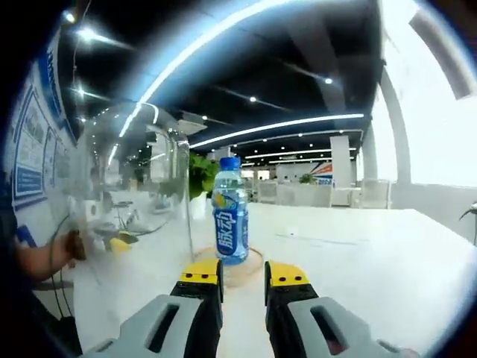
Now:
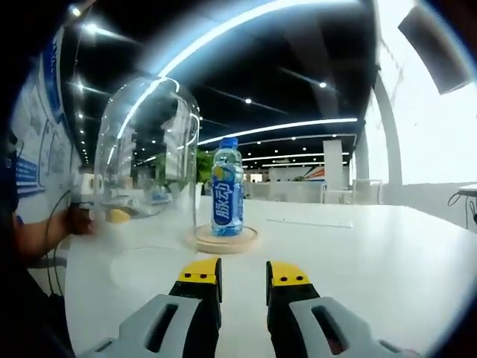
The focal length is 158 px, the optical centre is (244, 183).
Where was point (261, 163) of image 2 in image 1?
[267, 160]
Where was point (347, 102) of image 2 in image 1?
[353, 98]
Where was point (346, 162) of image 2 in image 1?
[354, 158]
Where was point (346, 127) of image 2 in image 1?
[353, 123]
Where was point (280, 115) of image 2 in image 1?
[285, 112]
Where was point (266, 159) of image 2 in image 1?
[273, 155]
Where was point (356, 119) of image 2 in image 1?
[363, 115]
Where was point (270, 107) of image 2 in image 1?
[275, 105]
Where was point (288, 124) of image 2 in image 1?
[293, 121]
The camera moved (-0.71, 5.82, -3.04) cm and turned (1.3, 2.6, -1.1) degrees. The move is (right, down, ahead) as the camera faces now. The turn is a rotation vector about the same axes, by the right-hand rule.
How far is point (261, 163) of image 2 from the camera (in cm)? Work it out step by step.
Match in image 1: (267, 160)
Lens distortion: small
With the camera's turn undone = (267, 160) rotated by (-1.3, -2.6, 1.1) degrees = (260, 164)
Shift in x = 260 - 261 = -1 px, too small to triangulate
Depth ~ 525.7 cm
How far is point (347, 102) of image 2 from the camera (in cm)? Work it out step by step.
Match in image 1: (353, 98)
Lens distortion: too large to triangulate
Depth ~ 275.1 cm
